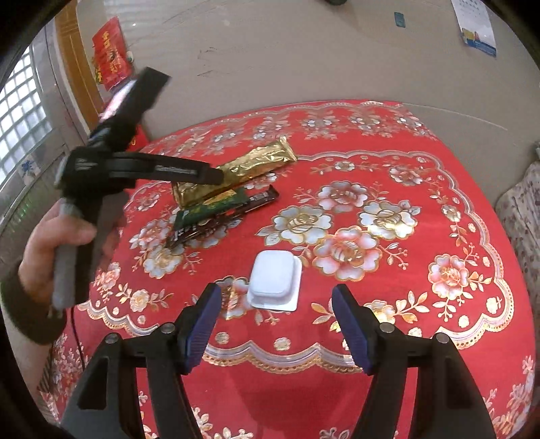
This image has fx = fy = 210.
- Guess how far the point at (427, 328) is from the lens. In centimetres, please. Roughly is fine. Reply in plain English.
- The point at (427, 328) lies at roughly 12 centimetres from the camera.
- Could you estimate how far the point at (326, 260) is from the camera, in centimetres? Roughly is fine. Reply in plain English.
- The distance from the camera to the point at (326, 260) is 18 centimetres.
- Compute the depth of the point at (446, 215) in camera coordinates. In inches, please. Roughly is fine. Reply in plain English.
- In this image, the depth of the point at (446, 215) is roughly 7 inches.
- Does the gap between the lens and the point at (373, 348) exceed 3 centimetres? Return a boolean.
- True
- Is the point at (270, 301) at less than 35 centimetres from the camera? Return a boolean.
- True
